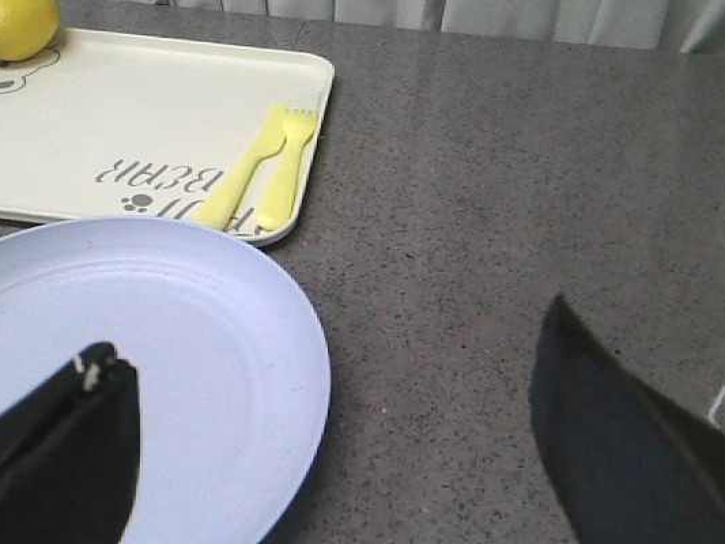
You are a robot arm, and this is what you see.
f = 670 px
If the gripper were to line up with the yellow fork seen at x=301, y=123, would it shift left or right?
Left.

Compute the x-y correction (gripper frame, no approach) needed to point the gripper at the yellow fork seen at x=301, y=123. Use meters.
Left by 0.018 meters, then down by 0.052 meters.

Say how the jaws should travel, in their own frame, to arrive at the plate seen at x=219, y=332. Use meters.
Left by 0.056 meters, then down by 0.119 meters, then forward by 0.211 meters.

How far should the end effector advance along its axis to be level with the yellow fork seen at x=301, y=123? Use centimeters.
About 40.3 centimeters.

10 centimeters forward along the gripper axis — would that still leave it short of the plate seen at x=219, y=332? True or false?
True.

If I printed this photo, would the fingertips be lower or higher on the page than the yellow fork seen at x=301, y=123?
Lower.

